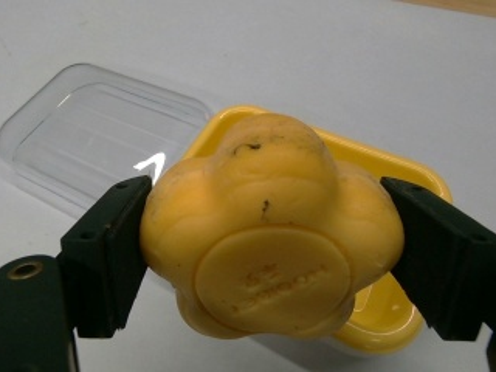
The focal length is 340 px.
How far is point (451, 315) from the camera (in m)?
0.07
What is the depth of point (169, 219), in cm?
7.3
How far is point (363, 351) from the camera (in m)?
0.13
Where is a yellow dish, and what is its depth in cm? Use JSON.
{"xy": [382, 327], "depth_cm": 13.2}
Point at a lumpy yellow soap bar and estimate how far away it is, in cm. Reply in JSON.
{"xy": [270, 230], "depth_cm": 6.7}
